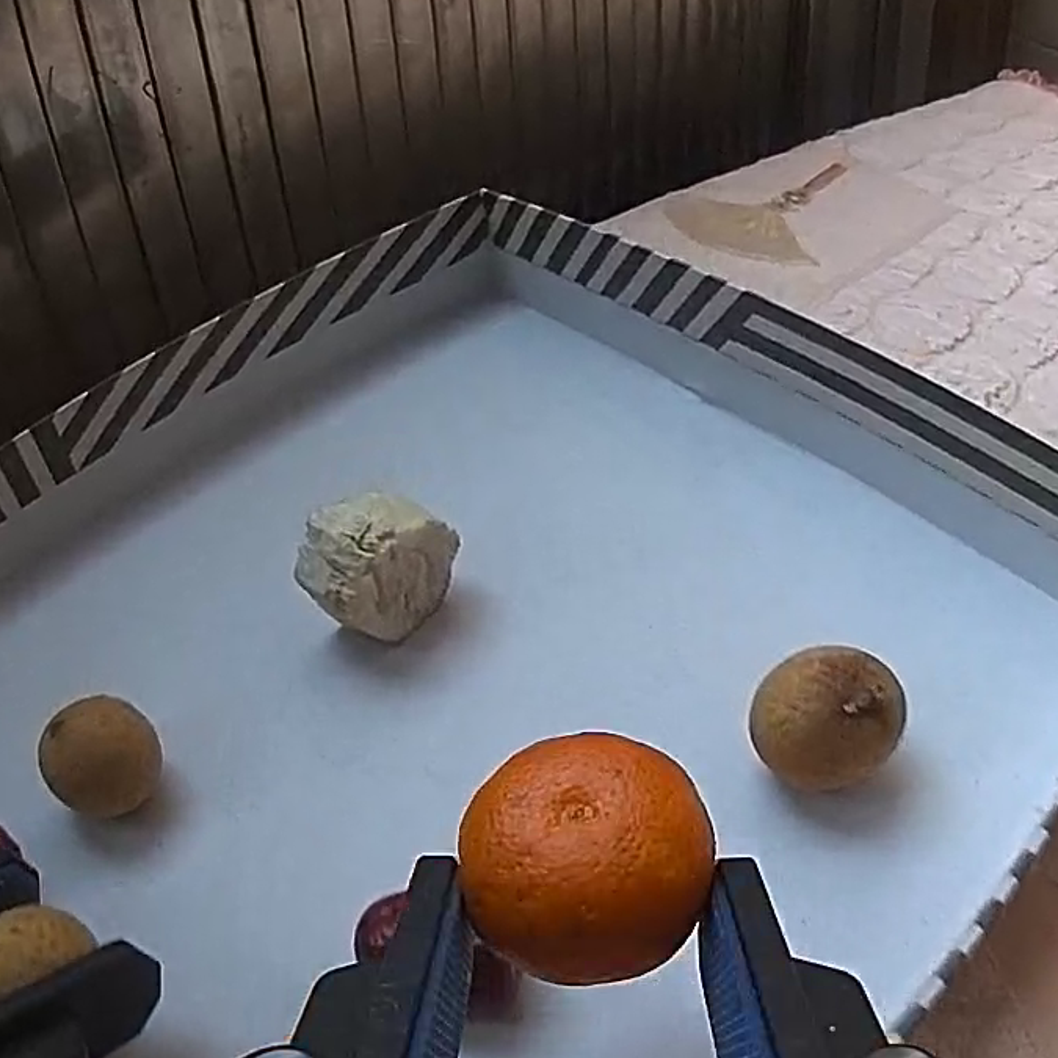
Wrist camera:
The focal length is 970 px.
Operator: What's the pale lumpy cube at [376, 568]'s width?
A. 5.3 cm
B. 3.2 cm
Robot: B
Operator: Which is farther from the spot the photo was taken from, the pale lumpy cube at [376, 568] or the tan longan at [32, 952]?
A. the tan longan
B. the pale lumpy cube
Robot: B
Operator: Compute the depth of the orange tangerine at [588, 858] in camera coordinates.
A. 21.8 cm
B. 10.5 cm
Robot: B
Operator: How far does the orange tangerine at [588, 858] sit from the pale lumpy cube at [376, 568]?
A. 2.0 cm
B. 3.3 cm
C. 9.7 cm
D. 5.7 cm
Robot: C
